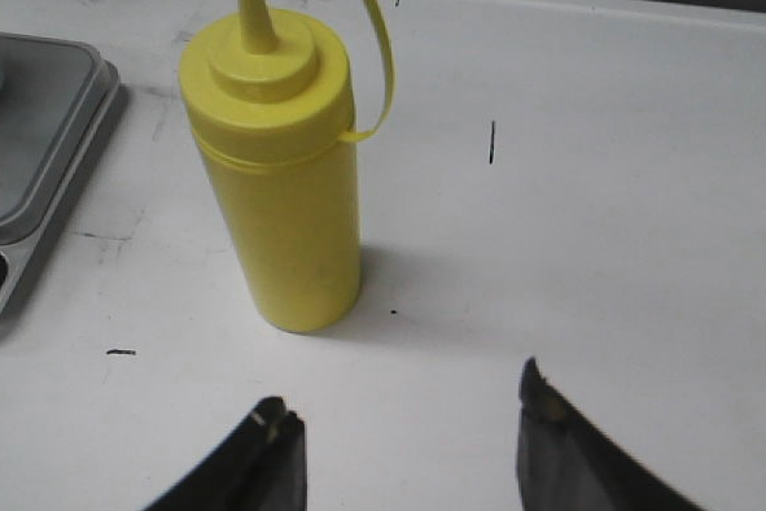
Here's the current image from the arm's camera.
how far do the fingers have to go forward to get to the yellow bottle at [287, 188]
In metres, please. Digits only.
0.14
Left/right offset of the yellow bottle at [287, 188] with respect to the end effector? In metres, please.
left 0.04
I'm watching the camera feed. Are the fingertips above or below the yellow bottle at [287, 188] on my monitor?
below
